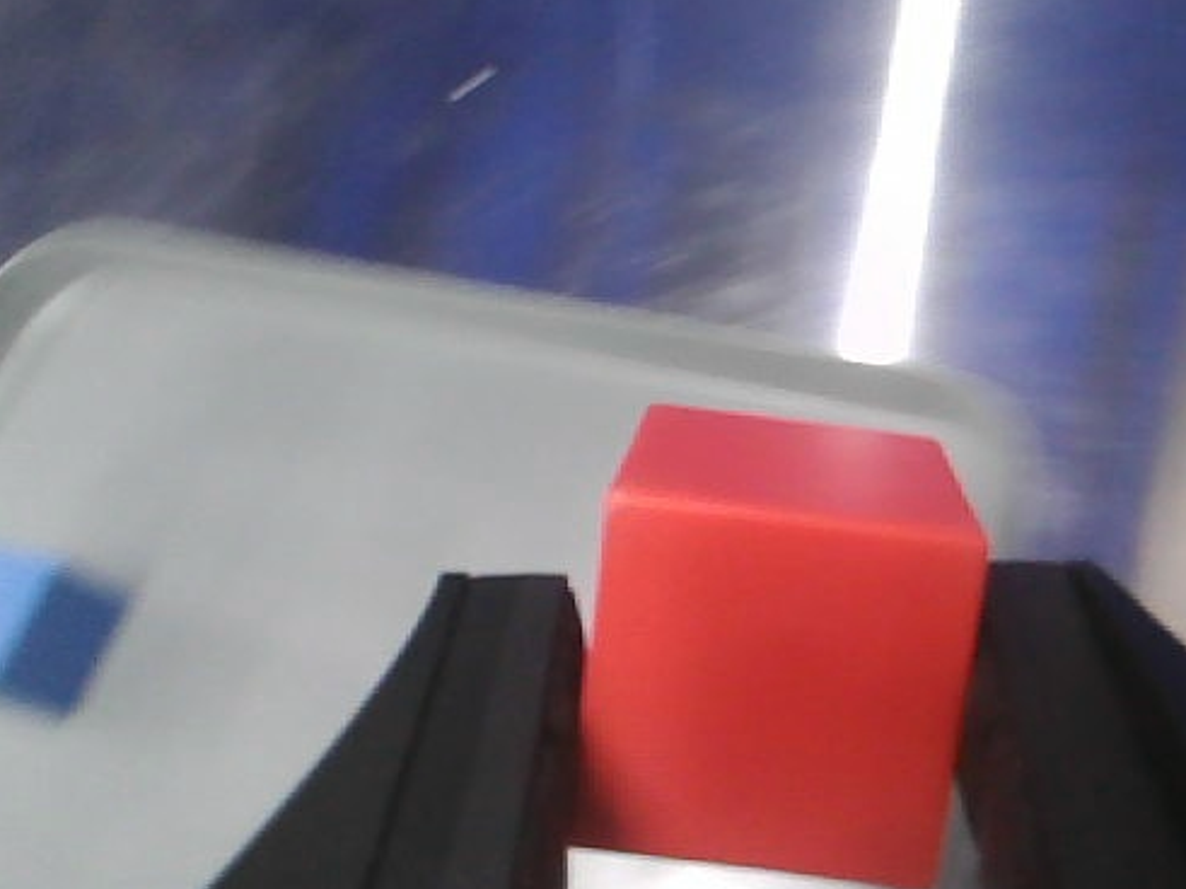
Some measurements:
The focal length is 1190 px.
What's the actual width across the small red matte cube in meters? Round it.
The physical width of the small red matte cube comes out to 0.03 m.
